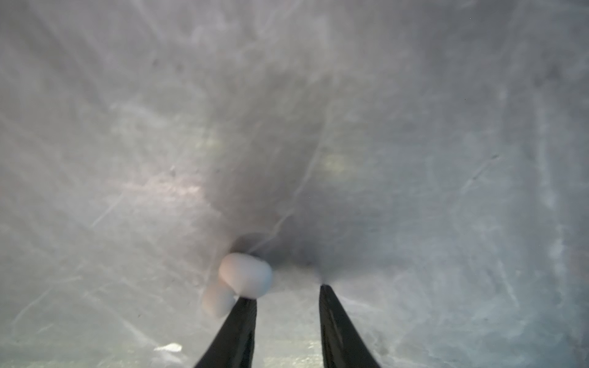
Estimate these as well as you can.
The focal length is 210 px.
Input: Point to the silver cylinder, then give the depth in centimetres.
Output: not in the image
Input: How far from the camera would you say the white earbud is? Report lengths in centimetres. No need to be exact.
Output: about 9 cm
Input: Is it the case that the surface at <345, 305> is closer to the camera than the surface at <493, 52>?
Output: no
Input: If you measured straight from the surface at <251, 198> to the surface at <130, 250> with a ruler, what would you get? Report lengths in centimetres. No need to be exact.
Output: about 5 cm
